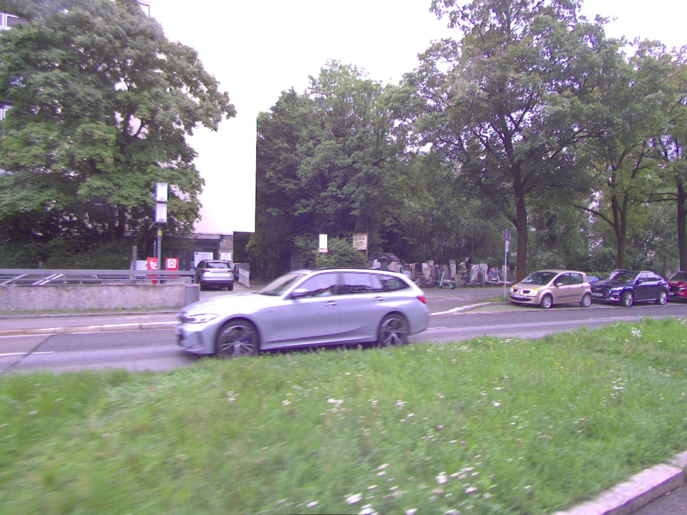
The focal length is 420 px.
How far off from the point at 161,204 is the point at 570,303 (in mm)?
17430

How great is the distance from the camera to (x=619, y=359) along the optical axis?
19.8ft

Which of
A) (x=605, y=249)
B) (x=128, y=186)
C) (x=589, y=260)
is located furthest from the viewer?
(x=589, y=260)

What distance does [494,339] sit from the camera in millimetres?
6858

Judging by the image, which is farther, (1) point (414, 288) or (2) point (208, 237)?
(2) point (208, 237)

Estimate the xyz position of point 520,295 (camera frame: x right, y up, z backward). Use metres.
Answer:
(7.64, -1.58, -18.59)

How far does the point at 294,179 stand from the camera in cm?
2986

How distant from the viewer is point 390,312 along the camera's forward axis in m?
7.66

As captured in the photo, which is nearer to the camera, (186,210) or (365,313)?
(365,313)

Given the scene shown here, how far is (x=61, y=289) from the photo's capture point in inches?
467

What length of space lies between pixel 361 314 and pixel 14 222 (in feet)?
63.5

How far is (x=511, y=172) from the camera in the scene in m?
21.2

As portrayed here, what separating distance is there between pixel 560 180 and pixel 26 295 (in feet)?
67.7

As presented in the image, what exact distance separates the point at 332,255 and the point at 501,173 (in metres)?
10.1

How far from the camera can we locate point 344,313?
23.7 ft

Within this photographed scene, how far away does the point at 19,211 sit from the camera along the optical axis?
54.6ft

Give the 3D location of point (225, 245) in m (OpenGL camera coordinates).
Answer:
(-8.03, 0.80, -28.43)

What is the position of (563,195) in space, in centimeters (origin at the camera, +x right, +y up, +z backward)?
(1040, 280, -2051)

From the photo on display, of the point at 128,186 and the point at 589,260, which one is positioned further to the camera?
the point at 589,260

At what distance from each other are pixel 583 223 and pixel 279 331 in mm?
41697

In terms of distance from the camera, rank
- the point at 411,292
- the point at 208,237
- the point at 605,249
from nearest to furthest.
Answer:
the point at 411,292 < the point at 208,237 < the point at 605,249

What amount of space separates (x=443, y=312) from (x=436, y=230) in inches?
1368

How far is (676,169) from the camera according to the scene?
90.6 ft
